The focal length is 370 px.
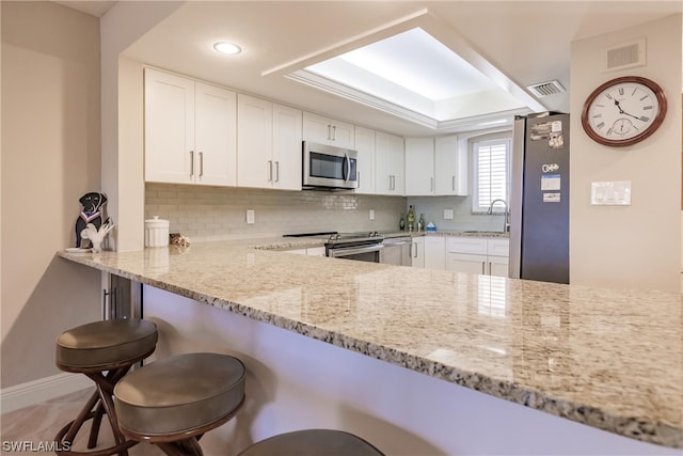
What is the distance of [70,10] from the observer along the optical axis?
243 centimetres

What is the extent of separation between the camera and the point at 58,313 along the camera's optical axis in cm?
243

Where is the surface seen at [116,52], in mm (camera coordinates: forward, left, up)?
(2340, 1424, 1110)

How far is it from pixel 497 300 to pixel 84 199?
2571 millimetres

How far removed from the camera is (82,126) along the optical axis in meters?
2.48

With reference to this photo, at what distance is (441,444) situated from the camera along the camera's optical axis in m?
0.87

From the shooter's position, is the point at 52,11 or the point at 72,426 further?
the point at 52,11

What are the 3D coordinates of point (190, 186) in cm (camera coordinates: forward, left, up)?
(305, 125, 34)

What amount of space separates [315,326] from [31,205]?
7.91ft

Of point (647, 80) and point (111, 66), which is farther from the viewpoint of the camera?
point (111, 66)

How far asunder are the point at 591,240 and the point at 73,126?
329cm

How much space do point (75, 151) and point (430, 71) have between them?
9.91ft

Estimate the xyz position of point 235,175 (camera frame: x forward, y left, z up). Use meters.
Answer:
(2.97, 0.85, 0.42)

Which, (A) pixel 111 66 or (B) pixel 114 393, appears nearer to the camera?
(B) pixel 114 393

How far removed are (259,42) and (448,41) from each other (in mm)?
1093

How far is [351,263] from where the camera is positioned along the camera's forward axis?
1755 mm

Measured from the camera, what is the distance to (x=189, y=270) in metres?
1.53

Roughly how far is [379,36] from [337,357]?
5.80 ft

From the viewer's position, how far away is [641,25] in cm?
193

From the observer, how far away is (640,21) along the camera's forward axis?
191cm

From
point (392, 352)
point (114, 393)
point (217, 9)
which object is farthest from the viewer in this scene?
point (217, 9)

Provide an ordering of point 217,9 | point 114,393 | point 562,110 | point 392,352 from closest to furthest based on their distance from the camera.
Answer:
1. point 392,352
2. point 114,393
3. point 217,9
4. point 562,110

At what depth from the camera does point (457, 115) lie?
4.31m
